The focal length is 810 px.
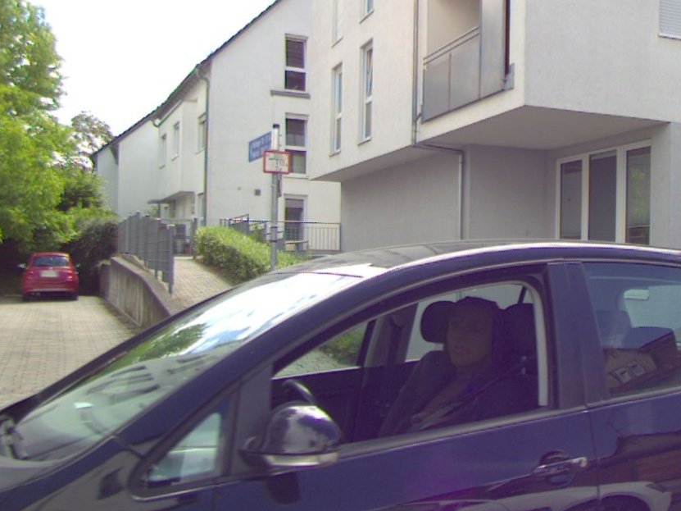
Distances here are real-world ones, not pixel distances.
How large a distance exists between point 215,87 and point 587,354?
88.2 ft

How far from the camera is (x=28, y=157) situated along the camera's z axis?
29345mm

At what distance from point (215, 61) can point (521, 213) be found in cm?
1578

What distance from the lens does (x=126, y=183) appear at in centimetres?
4656

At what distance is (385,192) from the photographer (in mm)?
20337

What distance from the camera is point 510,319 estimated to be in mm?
3312

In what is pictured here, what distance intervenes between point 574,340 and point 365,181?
19302mm

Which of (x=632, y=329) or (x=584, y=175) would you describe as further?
(x=584, y=175)

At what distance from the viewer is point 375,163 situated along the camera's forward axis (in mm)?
20883

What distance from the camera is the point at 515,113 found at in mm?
12886

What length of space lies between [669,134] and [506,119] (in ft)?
8.93

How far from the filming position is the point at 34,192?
1118 inches

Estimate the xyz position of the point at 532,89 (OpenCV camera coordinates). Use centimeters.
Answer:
(290, -241, 1187)

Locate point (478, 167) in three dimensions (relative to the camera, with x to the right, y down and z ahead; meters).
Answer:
(2.77, -1.70, 15.96)

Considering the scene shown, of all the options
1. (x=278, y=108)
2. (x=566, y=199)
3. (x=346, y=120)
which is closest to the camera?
(x=566, y=199)

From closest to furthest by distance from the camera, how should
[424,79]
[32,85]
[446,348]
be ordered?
[446,348]
[424,79]
[32,85]

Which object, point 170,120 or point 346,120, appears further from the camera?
point 170,120

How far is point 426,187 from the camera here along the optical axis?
1777 cm

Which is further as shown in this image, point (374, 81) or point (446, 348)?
point (374, 81)

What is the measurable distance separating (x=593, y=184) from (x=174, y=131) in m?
20.6

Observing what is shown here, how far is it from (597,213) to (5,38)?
30005 mm

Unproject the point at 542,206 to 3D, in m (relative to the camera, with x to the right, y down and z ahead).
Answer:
(4.21, -0.98, 16.36)

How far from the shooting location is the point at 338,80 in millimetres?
21297
